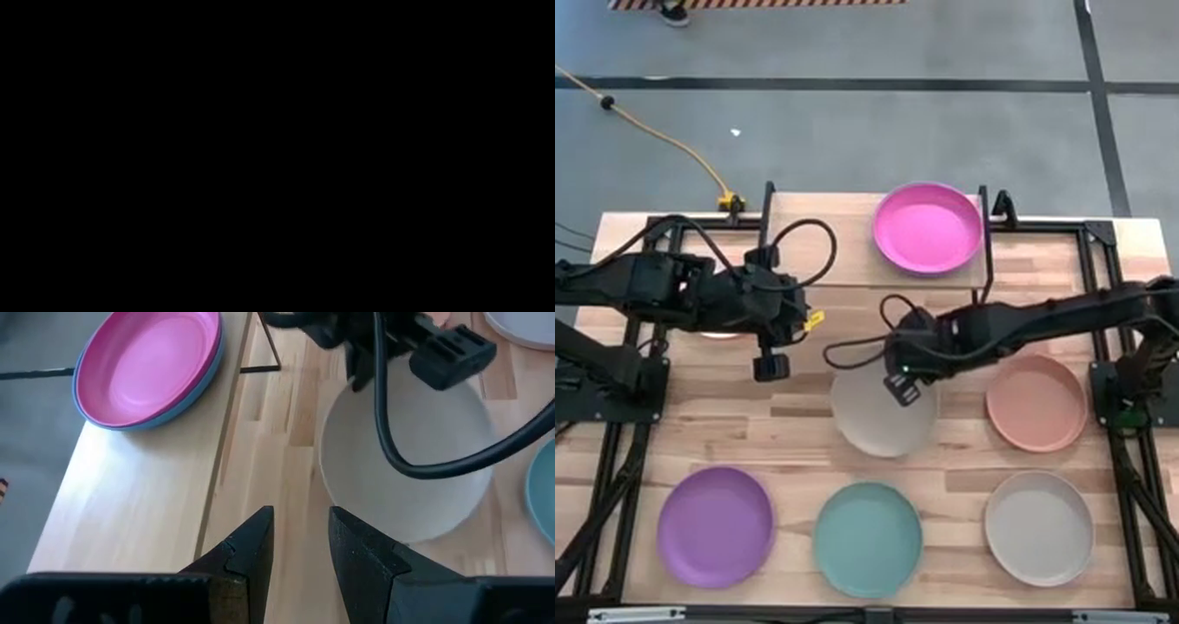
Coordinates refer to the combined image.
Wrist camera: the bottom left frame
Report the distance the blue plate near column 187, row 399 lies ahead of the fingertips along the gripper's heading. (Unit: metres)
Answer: In the pointing direction, the distance still to close between the jaws and the blue plate near column 187, row 399 is 0.197 metres.
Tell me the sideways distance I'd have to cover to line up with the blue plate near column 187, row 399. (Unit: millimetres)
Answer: Centering the tool tip on the blue plate near column 187, row 399 calls for a sideways translation of 105 millimetres to the left.
